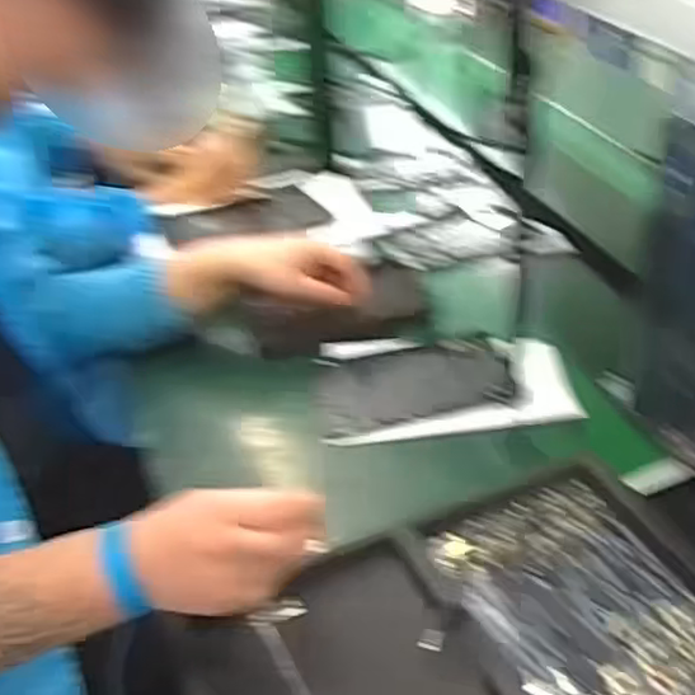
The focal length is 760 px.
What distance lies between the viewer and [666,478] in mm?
698

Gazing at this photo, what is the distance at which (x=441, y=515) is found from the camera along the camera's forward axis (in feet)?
2.309

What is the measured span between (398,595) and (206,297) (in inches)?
20.91

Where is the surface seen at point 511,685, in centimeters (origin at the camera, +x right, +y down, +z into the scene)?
(12.5, 26.1, 54.1)

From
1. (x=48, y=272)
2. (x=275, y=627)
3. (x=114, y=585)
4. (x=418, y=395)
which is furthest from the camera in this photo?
(x=48, y=272)

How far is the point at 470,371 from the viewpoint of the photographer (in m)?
0.900

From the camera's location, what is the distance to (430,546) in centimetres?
67.0

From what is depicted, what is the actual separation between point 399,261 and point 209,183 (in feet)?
1.069

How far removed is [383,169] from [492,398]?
0.673 metres

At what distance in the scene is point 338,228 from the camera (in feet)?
3.883

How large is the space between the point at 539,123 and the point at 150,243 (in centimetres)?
65.2

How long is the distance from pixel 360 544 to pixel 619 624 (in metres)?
0.245

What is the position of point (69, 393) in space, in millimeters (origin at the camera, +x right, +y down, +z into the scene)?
(-316, 68, 1005)

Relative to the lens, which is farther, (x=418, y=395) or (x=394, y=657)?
(x=418, y=395)

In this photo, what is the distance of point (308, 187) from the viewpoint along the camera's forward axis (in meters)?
1.293

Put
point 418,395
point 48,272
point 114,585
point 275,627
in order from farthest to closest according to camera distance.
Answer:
point 48,272 → point 418,395 → point 275,627 → point 114,585

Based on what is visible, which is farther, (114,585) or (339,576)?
(339,576)

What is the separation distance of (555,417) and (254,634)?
1.329 feet

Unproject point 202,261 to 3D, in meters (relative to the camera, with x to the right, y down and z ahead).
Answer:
(-0.158, -0.089, 1.011)

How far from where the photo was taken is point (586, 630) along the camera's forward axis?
0.576m

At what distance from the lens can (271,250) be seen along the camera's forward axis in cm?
100.0

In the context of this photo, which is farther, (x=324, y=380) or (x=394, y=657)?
(x=324, y=380)

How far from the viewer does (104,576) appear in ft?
1.819
